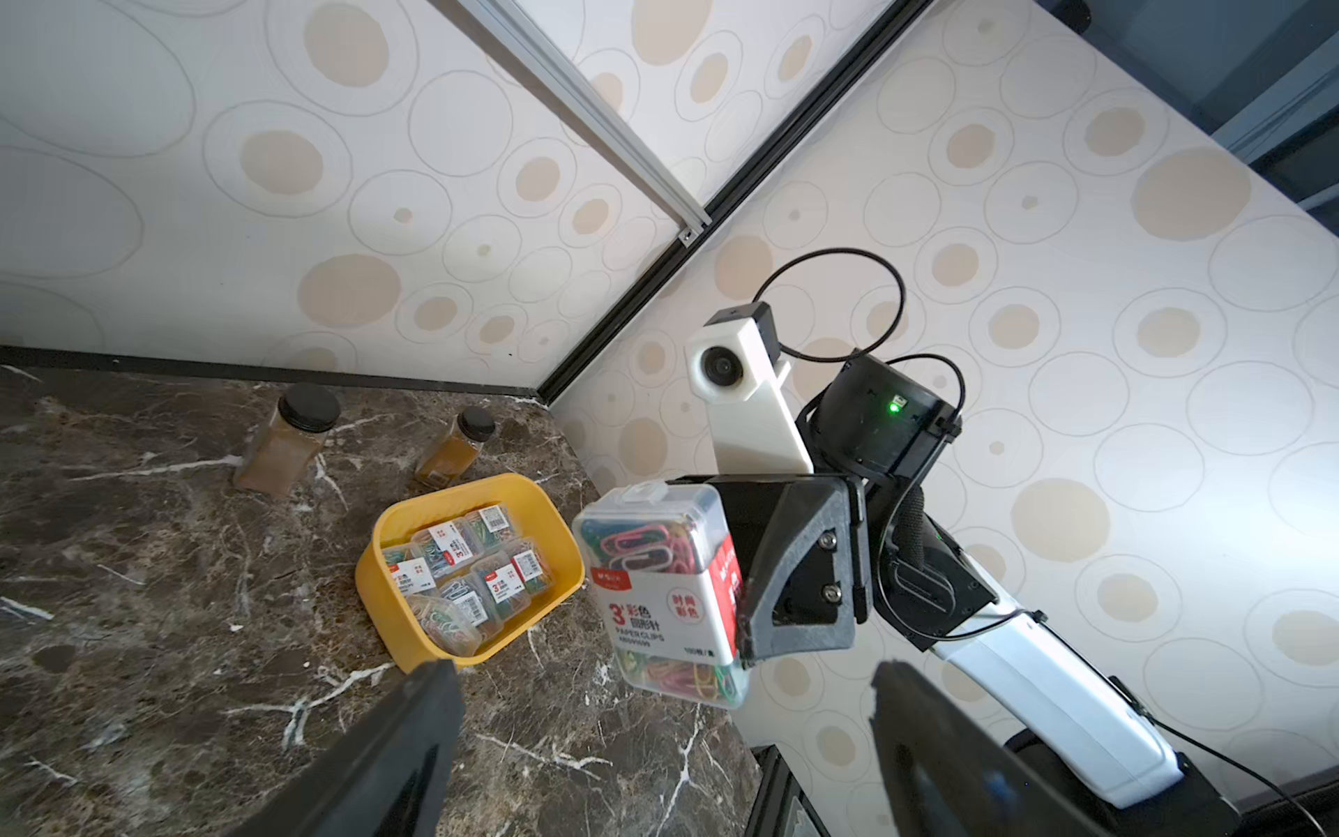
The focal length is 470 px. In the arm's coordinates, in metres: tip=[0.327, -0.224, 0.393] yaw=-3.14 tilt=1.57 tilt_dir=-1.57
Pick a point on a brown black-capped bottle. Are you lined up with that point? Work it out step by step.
Brown black-capped bottle: at (285, 441)
Where the gripper would land, going straight down: below the image
Error right in the image ≈ -0.157 m
Error up in the image ≈ 0.286 m
Image right, in the arm's axes = (cos(yaw), sin(yaw)) = (cos(-3.14), sin(-3.14)) = (-1.000, -0.002)
Image up, in the arm's axes = (-sin(yaw), cos(yaw)) = (0.002, -1.000)
Move = error right × image right + error up × image up = -0.157 × (-1.000, -0.002) + 0.286 × (0.002, -1.000) = (0.158, -0.286) m
Goal = tip + move = (0.327, -0.224) + (0.158, -0.286) = (0.485, -0.510) m
Distance to move = √(0.158² + (-0.286)²) = 0.327 m
Lined up (within 0.02 m)? 0.327 ≥ 0.02, so no
